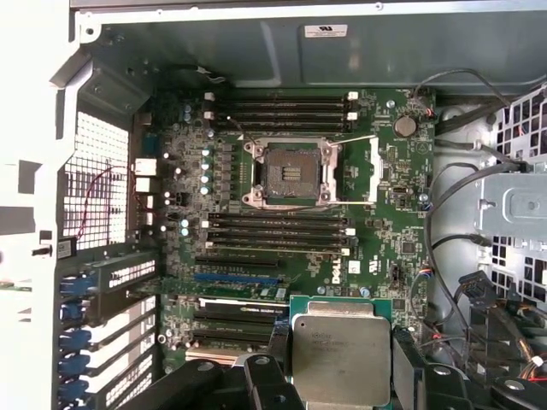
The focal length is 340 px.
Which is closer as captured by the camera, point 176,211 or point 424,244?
point 424,244

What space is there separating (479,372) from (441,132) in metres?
0.229

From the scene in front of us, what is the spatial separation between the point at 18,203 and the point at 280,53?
0.329 meters

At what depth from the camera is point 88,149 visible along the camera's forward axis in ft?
0.923

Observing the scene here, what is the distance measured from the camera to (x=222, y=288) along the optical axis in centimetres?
32.3

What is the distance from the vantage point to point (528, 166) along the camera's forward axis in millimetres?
287

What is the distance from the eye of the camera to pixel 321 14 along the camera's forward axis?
0.688 ft

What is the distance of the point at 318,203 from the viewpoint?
354 millimetres

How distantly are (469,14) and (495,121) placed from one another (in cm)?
16.9

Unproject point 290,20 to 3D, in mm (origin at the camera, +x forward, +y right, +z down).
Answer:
(232, 13, -132)

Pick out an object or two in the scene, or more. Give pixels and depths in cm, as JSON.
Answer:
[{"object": "cpu", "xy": [339, 357], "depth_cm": 15.0}, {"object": "motherboard", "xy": [393, 248], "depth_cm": 34.7}]

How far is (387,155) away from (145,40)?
0.247 m

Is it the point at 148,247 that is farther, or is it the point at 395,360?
the point at 148,247

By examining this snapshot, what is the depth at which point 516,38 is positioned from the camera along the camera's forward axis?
243 mm

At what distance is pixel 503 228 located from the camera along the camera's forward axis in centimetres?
25.8

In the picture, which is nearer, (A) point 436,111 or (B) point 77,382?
(B) point 77,382

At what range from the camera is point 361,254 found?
1.154 feet

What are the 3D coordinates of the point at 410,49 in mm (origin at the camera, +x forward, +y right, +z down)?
(267, 110, -129)
